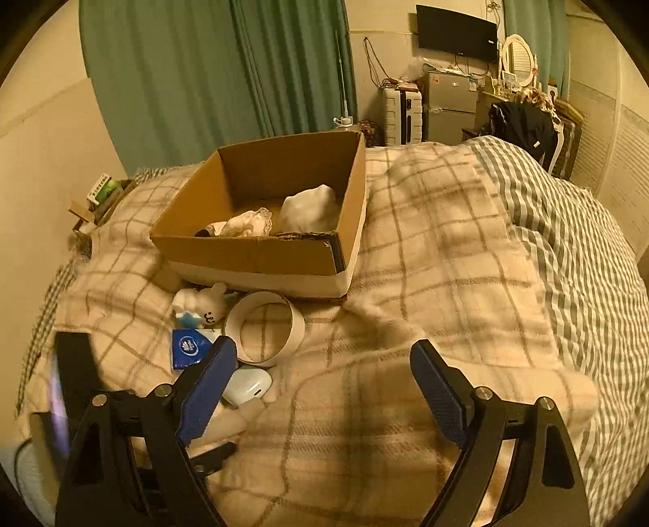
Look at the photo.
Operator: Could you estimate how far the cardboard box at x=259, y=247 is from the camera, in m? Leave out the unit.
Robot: 0.200
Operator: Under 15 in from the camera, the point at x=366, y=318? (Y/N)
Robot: Y
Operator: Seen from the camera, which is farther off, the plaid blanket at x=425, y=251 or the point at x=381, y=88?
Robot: point at x=381, y=88
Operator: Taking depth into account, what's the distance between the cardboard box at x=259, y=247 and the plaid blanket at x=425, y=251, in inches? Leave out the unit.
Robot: 6.8
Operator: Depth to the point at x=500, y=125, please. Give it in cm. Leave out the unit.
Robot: 87.3
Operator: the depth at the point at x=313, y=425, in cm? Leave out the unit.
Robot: 13.5
